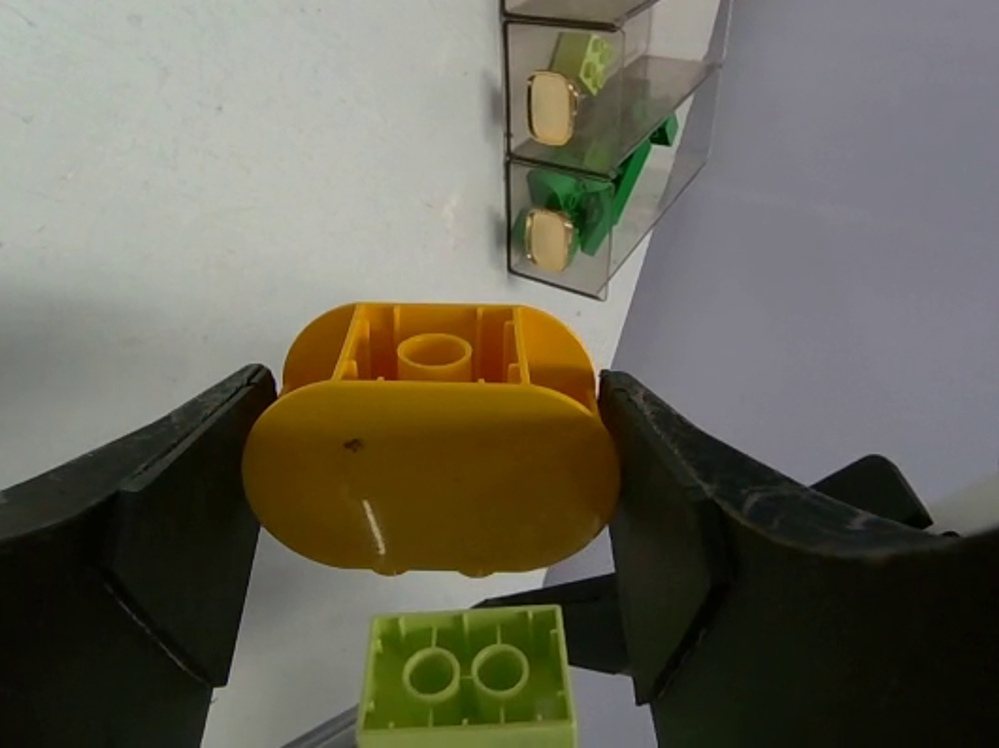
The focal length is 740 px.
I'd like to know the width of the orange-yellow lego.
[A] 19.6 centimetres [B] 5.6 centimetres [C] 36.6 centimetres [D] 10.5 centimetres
[B]
